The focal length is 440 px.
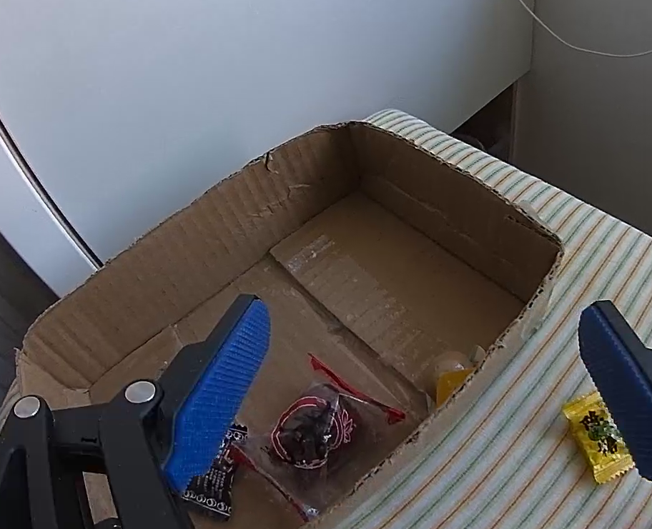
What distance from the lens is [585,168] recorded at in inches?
23.55

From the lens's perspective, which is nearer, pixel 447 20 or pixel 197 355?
pixel 197 355

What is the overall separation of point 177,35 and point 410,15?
237 millimetres

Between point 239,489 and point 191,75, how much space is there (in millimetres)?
259

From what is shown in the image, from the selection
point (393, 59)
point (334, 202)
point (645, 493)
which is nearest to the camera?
point (645, 493)

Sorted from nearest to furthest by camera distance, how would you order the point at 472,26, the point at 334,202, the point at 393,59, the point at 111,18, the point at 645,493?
1. the point at 645,493
2. the point at 111,18
3. the point at 334,202
4. the point at 393,59
5. the point at 472,26

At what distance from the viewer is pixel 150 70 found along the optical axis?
25.9cm

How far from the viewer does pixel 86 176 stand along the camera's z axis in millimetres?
270

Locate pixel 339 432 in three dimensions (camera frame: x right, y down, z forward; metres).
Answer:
(0.003, 0.074, 0.184)

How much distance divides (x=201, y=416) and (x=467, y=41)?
0.500m

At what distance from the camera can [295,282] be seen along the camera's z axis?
273 millimetres

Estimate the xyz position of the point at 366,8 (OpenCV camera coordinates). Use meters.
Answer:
(0.028, -0.223, 0.339)

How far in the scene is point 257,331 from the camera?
115mm

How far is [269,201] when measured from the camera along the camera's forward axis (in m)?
0.276

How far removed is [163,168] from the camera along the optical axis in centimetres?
30.8

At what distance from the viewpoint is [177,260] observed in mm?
257

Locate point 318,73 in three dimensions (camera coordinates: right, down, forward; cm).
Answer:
(-1.1, -16.1, 35.0)

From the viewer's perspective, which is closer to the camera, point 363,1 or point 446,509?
point 446,509

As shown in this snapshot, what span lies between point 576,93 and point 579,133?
0.069 meters

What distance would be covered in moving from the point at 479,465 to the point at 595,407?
2.44 inches

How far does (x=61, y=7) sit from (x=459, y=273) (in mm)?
288

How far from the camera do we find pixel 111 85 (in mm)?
247

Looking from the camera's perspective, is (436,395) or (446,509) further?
(436,395)
